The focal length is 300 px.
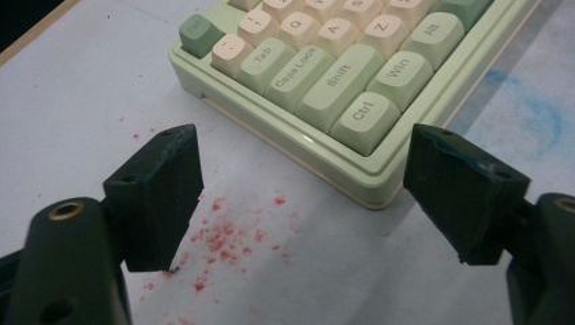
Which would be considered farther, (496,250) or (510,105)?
(510,105)

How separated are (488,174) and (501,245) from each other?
20 mm

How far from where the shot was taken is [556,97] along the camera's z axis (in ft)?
0.393

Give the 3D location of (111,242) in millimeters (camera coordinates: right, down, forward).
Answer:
(-38, 17, 64)

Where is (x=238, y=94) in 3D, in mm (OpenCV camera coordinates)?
(-23, -32, 140)

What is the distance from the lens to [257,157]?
0.495ft

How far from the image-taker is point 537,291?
0.060 meters

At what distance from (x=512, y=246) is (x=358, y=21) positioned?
4.23 inches

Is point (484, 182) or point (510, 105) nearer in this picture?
point (484, 182)

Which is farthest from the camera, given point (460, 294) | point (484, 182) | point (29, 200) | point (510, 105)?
point (29, 200)

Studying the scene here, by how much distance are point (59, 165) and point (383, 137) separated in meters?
0.205

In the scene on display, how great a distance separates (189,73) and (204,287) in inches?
4.20

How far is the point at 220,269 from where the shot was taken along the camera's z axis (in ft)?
0.421

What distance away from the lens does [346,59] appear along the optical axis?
123 millimetres

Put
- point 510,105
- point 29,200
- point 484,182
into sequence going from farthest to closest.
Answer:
point 29,200, point 510,105, point 484,182

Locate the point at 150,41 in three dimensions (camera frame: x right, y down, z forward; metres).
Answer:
(-0.108, -0.096, 0.235)

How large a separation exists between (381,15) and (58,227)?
137 mm

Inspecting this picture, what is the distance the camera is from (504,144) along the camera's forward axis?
0.386 feet

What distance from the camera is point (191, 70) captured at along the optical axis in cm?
15.6

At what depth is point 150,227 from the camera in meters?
0.074

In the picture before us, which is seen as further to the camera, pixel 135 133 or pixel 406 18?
pixel 135 133

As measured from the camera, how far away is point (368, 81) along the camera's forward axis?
12.1 centimetres

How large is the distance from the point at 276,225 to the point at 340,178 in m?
0.036
